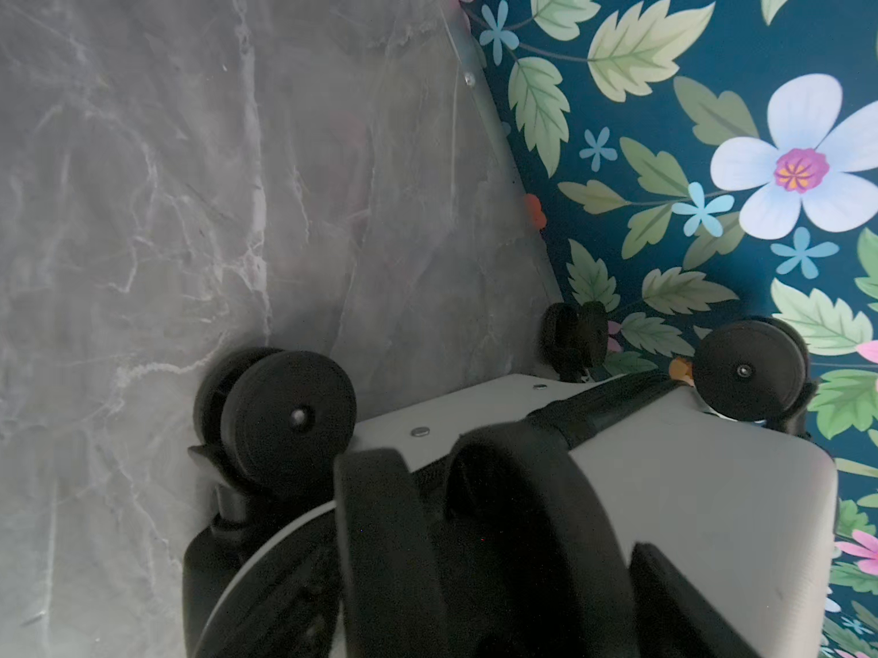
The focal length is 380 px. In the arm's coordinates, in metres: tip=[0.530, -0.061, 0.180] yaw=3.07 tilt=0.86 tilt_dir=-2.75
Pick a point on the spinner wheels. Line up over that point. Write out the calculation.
Spinner wheels: pixel (296, 417)
Spot straight below the gripper: (488, 570)
Error right in the image ≈ 0.000 m
Error up in the image ≈ 0.013 m
Image right, in the arm's axes = (cos(yaw), sin(yaw)) = (cos(3.07), sin(3.07)) = (-0.997, 0.072)
Image up, in the arm's axes = (-sin(yaw), cos(yaw)) = (-0.072, -0.997)
Move = error right · image right + error up · image up = 0.000 · (-0.997, 0.072) + 0.013 · (-0.072, -0.997) = (-0.001, -0.013) m
Target = tip + move = (0.530, -0.061) + (-0.001, -0.013) = (0.529, -0.074) m
Length of the move = √((-0.001)² + (-0.013)²) = 0.013 m
Lined up already (within 0.02 m)? 0.013 < 0.02, so yes
